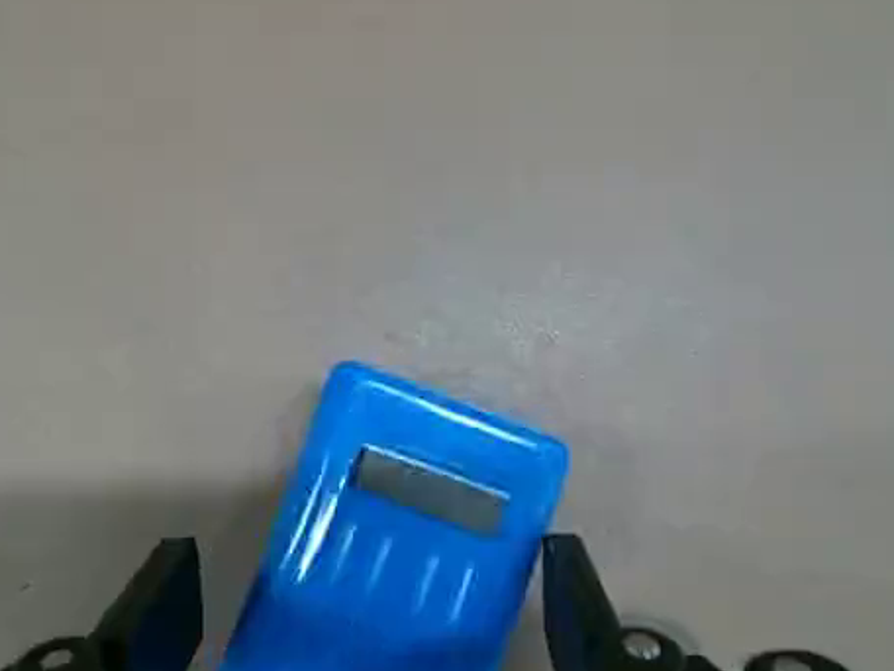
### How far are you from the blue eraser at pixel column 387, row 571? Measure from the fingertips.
12 mm.

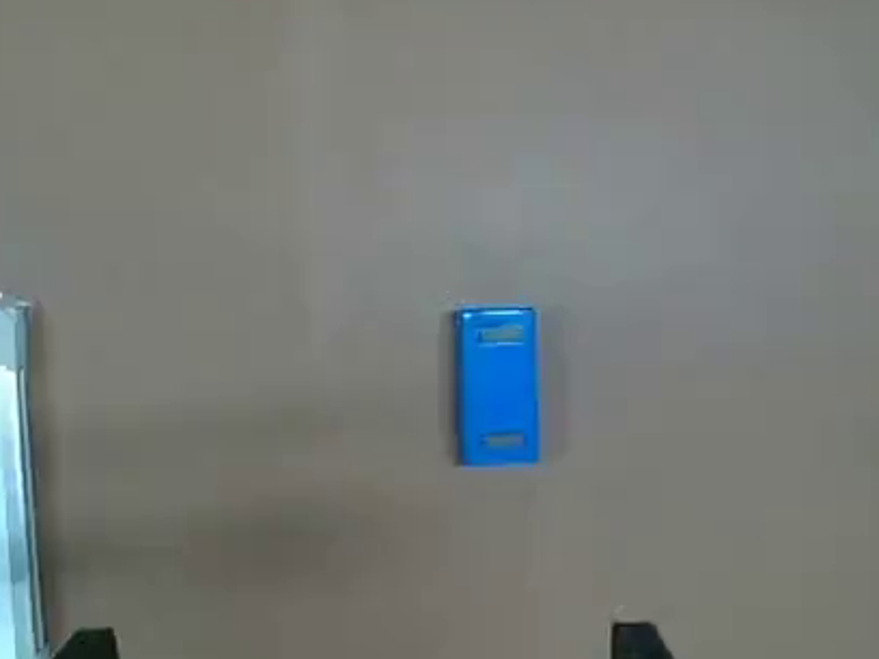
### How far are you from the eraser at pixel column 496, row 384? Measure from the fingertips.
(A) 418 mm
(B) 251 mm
(A)

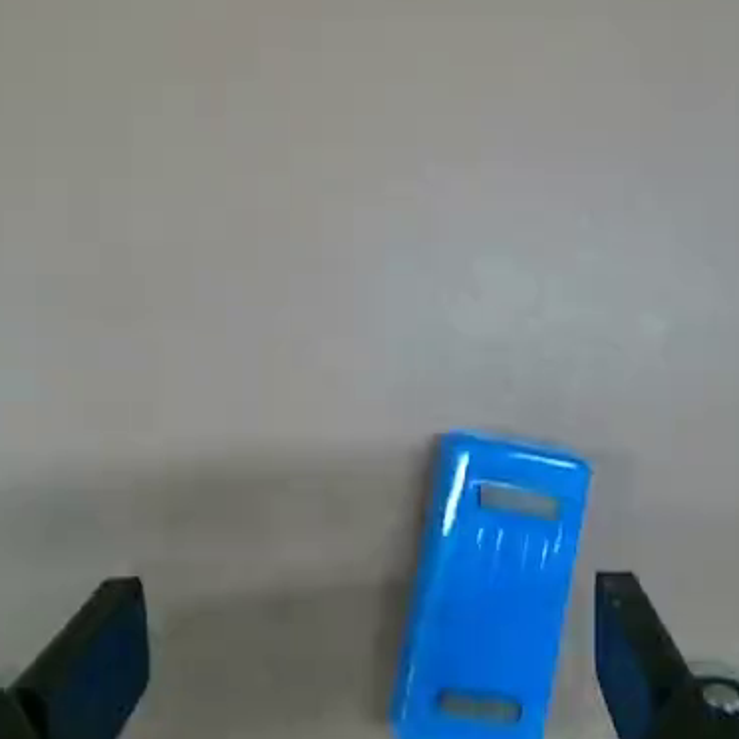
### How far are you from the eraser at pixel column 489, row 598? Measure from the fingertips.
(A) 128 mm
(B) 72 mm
(A)

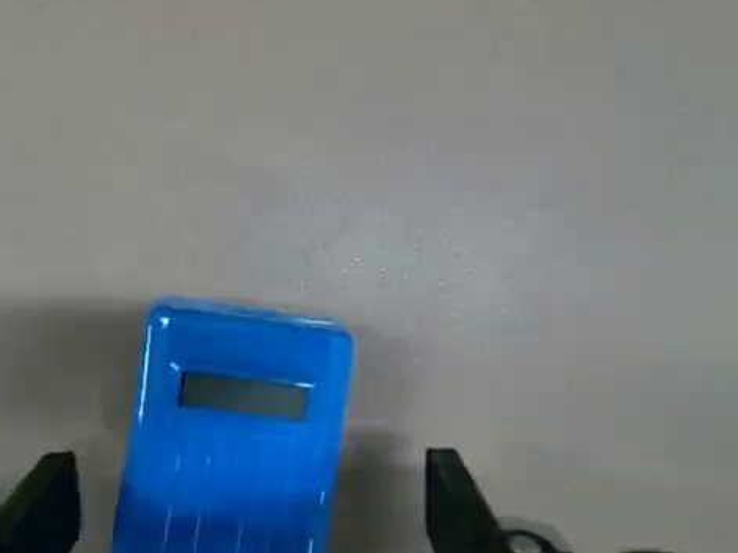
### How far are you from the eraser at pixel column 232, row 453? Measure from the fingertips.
13 mm.

